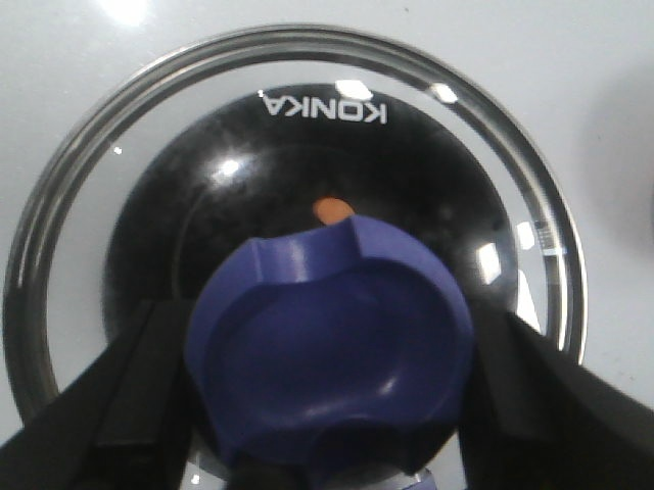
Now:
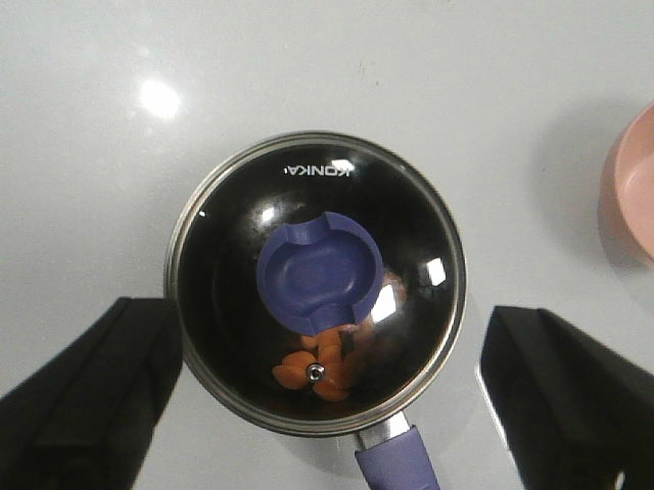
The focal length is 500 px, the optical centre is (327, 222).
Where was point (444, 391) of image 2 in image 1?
hidden
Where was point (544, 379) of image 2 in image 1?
on the gripper
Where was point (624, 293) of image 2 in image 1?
out of view
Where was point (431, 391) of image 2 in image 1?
hidden
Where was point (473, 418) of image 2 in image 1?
hidden
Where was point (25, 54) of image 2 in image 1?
out of view
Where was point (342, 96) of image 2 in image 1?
[364, 20]
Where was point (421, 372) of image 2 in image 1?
hidden
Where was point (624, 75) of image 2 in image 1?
out of view
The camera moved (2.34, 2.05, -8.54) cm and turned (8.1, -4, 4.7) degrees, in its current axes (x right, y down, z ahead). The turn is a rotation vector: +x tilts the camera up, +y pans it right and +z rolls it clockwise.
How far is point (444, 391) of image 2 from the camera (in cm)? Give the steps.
Same point in image 1: hidden, so can't triangulate
Depth ~ 37.0 cm
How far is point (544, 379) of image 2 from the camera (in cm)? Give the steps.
Same point in image 1: it moves with the camera, so can't triangulate
Depth ~ 8.3 cm
